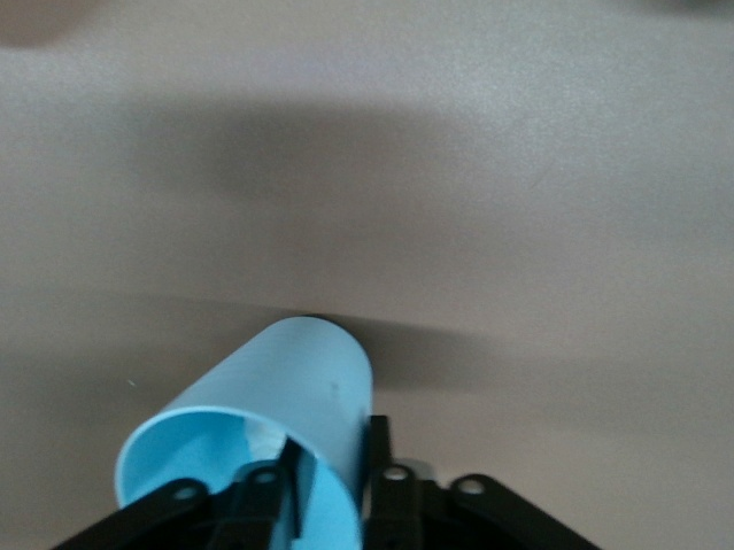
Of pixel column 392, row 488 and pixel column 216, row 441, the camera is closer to pixel column 392, row 488.
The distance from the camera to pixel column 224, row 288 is 19.8 cm.
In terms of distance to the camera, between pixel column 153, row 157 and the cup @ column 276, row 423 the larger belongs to pixel column 153, row 157.
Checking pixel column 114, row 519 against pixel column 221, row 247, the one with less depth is pixel column 114, row 519.
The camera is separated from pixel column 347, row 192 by 18.0 cm.
